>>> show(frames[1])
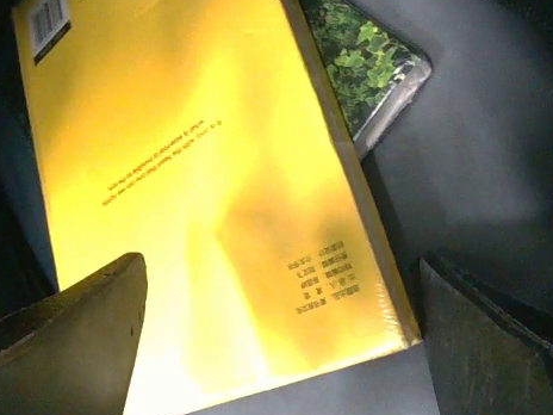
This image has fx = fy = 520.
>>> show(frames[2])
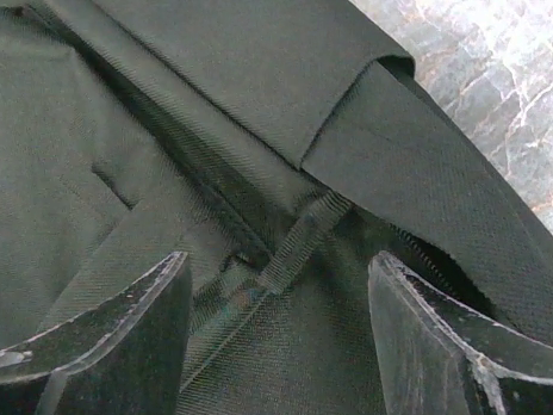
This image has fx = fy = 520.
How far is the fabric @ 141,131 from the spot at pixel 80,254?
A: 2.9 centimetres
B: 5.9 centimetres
B: 5.9 centimetres
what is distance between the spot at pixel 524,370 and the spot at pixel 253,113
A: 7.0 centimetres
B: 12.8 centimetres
B: 12.8 centimetres
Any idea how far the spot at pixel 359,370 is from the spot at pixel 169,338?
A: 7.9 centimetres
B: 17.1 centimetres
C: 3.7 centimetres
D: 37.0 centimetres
A: 7.9 centimetres
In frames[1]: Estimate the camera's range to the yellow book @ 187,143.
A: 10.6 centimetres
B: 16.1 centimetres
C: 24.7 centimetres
B: 16.1 centimetres
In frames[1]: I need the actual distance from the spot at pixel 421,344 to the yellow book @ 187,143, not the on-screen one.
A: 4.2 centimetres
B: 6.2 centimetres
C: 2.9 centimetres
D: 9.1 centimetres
D: 9.1 centimetres
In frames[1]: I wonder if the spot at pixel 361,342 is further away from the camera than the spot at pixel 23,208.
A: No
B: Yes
A: No
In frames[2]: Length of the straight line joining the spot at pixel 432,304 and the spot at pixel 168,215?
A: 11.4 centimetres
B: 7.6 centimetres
A: 11.4 centimetres
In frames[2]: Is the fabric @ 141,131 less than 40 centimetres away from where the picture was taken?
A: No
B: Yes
B: Yes
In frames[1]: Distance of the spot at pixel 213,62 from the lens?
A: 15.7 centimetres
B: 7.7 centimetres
A: 15.7 centimetres
